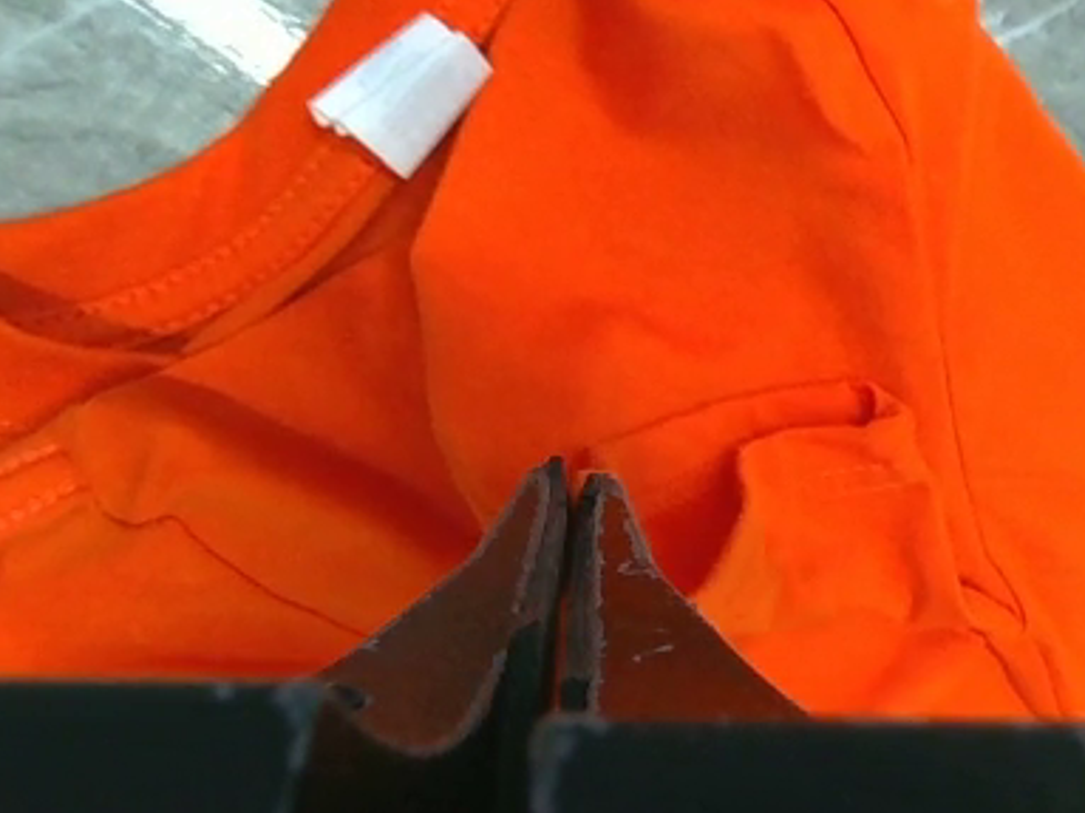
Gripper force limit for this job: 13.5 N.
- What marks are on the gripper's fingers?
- The dark fingers have pale scuffs and scratches, especially along their edges.
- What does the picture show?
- A bright orange garment with a white neck label lies crumpled on a grey surface, with dark gripper fingers in front of it.
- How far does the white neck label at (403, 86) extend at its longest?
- 2.8 cm
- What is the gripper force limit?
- 13.5 N
